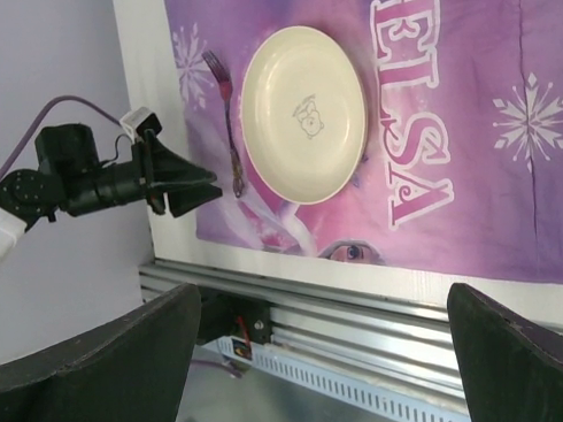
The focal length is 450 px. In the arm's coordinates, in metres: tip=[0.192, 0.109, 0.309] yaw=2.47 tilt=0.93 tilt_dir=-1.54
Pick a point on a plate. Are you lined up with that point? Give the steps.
Plate: at (302, 102)
Spot straight below the gripper: (561, 191)
Offset right in the image ≈ -0.291 m
Offset up in the image ≈ 0.077 m
Image right, in the arm's axes = (cos(yaw), sin(yaw)) = (cos(2.47), sin(2.47)) = (-0.783, 0.622)
Image up, in the arm's axes = (-sin(yaw), cos(yaw)) = (-0.622, -0.783)
Move = offset right × image right + offset up × image up = -0.291 × (-0.783, 0.622) + 0.077 × (-0.622, -0.783) = (0.180, -0.241) m
Goal = tip + move = (0.192, 0.109) + (0.180, -0.241) = (0.372, -0.132) m
Length of the move = √(0.180² + (-0.241)²) = 0.301 m
Lined up (within 0.02 m)? 0.301 ≥ 0.02, so no
